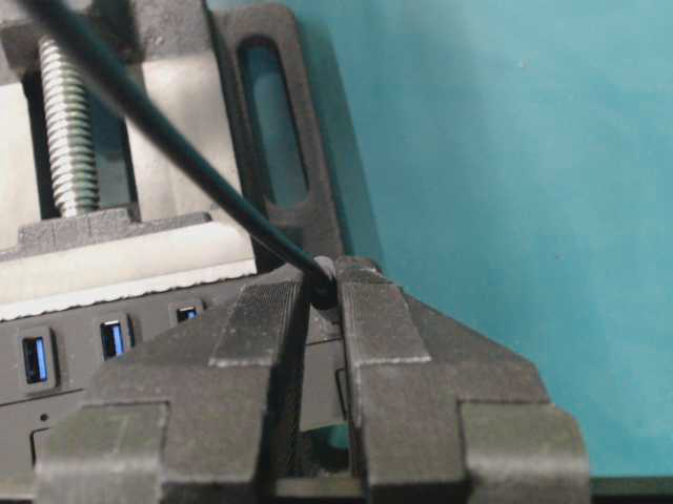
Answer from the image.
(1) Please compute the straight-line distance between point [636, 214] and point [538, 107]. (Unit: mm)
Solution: The distance is about 57mm.
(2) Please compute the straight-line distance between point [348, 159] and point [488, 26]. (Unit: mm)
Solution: The distance is about 83mm.
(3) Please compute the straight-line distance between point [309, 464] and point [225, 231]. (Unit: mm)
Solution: The distance is about 92mm.
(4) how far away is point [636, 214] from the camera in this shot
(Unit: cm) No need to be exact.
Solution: I'd say 27cm.
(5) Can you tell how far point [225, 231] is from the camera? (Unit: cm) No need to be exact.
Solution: It's roughly 20cm from the lens.
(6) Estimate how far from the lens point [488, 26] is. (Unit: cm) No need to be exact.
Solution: Estimated at 28cm.
